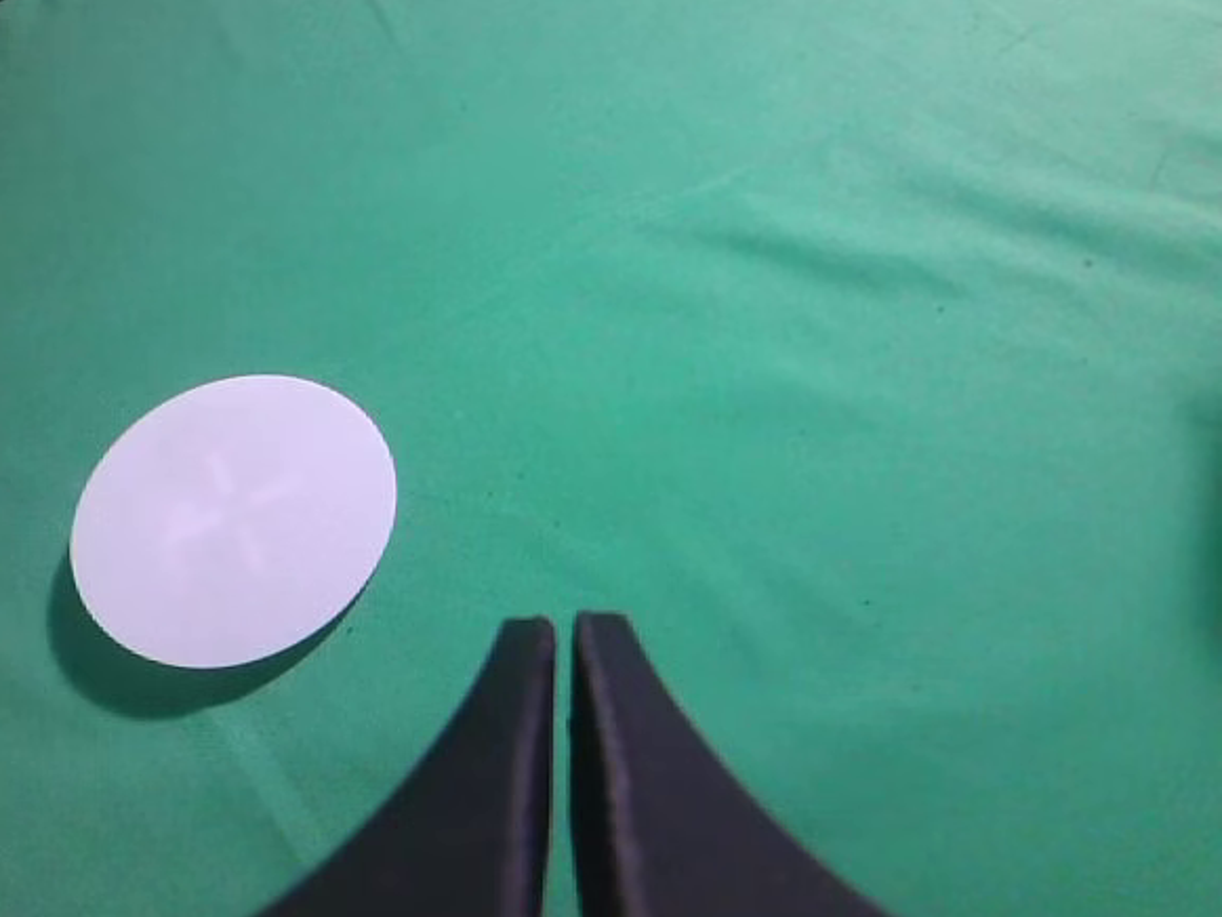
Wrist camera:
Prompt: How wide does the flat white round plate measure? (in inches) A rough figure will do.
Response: 5 in

